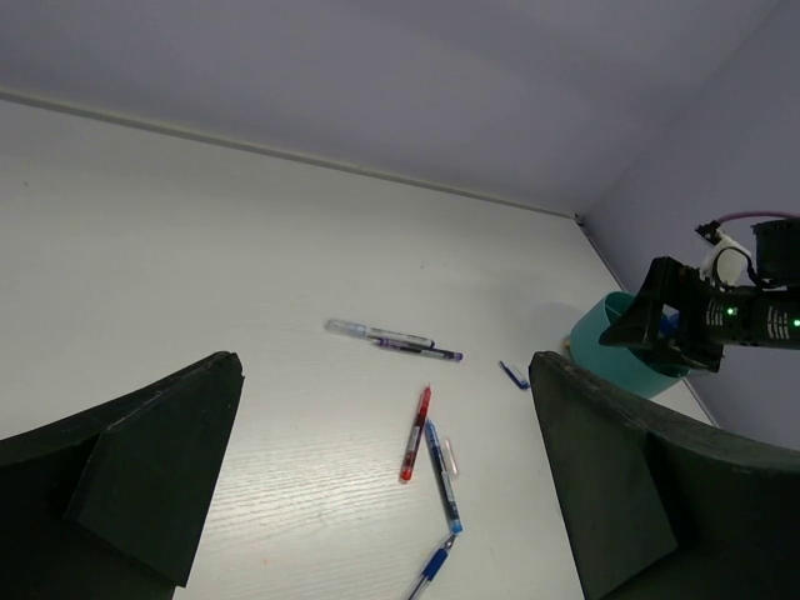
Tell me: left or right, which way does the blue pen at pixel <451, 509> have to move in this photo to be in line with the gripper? left
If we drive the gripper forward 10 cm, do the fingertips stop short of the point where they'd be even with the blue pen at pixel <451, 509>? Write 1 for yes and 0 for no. 0
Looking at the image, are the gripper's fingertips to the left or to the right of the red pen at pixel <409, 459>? left
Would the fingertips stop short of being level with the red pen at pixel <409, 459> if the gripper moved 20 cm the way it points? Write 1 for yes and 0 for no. 0
